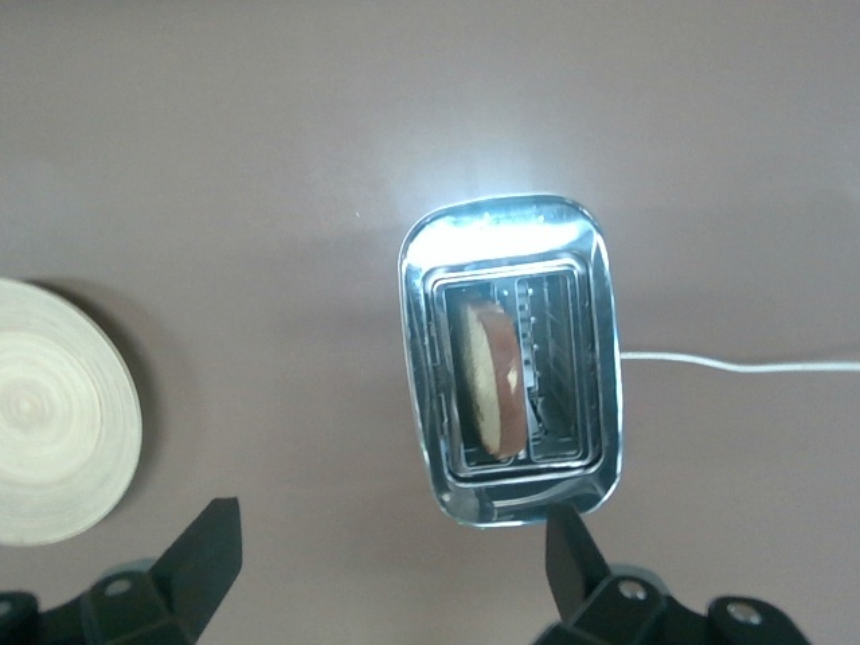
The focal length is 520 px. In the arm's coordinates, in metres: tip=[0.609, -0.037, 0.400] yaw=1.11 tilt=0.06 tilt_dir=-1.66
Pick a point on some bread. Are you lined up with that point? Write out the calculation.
Bread: pixel (491, 348)
Where the gripper would land: (432, 364)
Gap right in the image ≈ 0.040 m
Gap up in the image ≈ 0.021 m
Image right, in the arm's axes = (cos(yaw), sin(yaw)) = (cos(1.11), sin(1.11)) = (0.445, 0.896)
Image up, in the arm's axes = (-sin(yaw), cos(yaw)) = (-0.896, 0.445)
Move = gap right · image right + gap up · image up = 0.040 · (0.445, 0.896) + 0.021 · (-0.896, 0.445) = (-0.001, 0.045) m
New position = tip + move = (0.609, -0.037) + (-0.001, 0.045) = (0.608, 0.008) m
Length of the move = √((-0.001)² + 0.045²) = 0.045 m
Lined up (within 0.02 m)? 0.045 ≥ 0.02, so no
